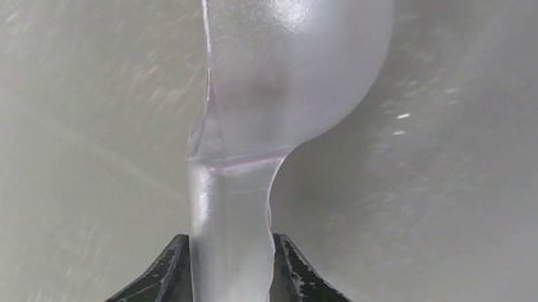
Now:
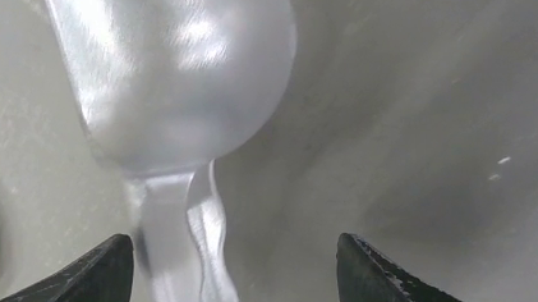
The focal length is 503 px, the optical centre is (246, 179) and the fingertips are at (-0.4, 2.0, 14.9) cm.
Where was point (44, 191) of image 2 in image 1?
out of view
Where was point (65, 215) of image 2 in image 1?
[12, 253]
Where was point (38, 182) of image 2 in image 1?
out of view
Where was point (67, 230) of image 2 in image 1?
[17, 266]
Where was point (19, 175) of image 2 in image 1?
out of view
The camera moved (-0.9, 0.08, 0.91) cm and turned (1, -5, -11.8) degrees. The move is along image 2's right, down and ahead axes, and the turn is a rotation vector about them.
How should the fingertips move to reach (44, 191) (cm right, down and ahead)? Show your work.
In image 1: out of view, so can't triangulate
Depth by eye: about 18.5 cm
Right of the camera = (x - centre x) * depth / focal length = (44 - 246) * 18.5 / 503 = -7.4 cm
Down from the camera = (y - centre y) * depth / focal length = (191 - 179) * 18.5 / 503 = 0.4 cm
Offset = (right, down, depth) - fingertips = (-7.4, 0.4, 18.5) - (-0.4, 2.0, 14.9) = (-7.0, -1.6, 3.6) cm
If I closed now, would that point be between the fingertips? no
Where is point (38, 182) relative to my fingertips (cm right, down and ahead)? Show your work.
In image 1: out of view, so can't triangulate
Depth by eye: about 18.4 cm
Right of the camera = (x - centre x) * depth / focal length = (38 - 246) * 18.4 / 503 = -7.6 cm
Down from the camera = (y - centre y) * depth / focal length = (182 - 179) * 18.4 / 503 = 0.1 cm
Offset = (right, down, depth) - fingertips = (-7.6, 0.1, 18.4) - (-0.4, 2.0, 14.9) = (-7.2, -1.9, 3.5) cm
If I closed now, would that point be between the fingertips? no
